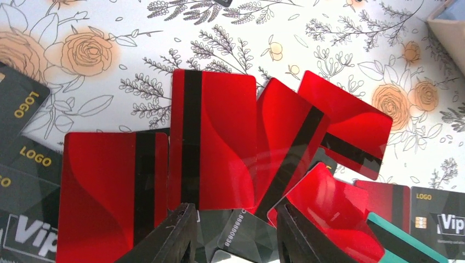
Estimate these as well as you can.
Q1. If a scanner read the photo column by column starting from the left, which would it reach first: the thin credit card at <24, 93> or the red VIP card at <214, 108>?
(1) the red VIP card
(2) the thin credit card
A1. (2) the thin credit card

Q2. Of the two upright gridlines in a rule-of-thirds overlay, which one, right or left, is closer to the thin credit card at <24, 93>?
(1) right
(2) left
A2. (2) left

